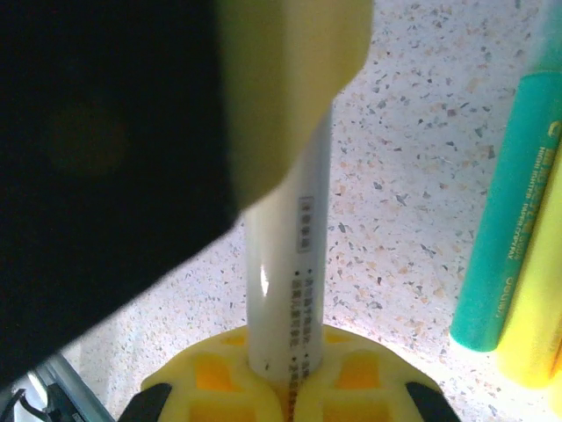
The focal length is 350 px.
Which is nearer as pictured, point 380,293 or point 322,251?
point 322,251

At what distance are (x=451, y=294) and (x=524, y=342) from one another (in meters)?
0.029

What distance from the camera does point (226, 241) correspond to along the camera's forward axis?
0.219m

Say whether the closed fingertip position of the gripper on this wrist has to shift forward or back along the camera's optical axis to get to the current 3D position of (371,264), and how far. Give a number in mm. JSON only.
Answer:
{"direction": "forward", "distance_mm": 64}

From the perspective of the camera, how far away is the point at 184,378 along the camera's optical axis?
0.210ft

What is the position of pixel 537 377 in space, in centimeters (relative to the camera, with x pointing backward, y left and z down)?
(-11.0, -8.3, 5.3)

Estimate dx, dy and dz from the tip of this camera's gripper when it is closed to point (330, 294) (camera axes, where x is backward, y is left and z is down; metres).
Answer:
(-0.079, -0.023, 0.005)

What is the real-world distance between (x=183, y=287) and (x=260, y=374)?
0.201 meters

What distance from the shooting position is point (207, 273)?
0.234m

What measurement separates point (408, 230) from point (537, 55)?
7.4 cm

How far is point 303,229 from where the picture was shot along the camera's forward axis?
56 mm

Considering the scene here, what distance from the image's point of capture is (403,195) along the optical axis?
0.476 ft

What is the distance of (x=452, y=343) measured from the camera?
137 millimetres

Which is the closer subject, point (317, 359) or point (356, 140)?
point (317, 359)

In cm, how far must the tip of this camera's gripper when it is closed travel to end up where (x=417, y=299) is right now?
7.6

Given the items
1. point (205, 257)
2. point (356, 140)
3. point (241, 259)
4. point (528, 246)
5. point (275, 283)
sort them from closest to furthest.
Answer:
point (275, 283) → point (528, 246) → point (356, 140) → point (241, 259) → point (205, 257)

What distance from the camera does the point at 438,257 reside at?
5.42 inches

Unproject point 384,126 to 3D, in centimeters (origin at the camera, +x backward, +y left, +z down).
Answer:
(-14.8, -4.4, -3.8)

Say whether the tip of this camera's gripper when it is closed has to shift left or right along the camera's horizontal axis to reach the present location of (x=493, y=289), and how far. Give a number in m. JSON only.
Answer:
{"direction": "right", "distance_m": 0.071}

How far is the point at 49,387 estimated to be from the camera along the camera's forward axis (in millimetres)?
463

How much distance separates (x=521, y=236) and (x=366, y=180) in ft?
0.209

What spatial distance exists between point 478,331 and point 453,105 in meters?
0.083

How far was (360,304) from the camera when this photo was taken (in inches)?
6.38

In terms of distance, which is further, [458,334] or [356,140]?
[356,140]

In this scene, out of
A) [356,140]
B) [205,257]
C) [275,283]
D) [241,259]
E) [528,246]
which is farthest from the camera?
[205,257]

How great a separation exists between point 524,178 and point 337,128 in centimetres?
8.0

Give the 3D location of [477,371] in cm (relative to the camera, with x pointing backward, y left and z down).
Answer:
(-13.2, -7.6, 6.1)
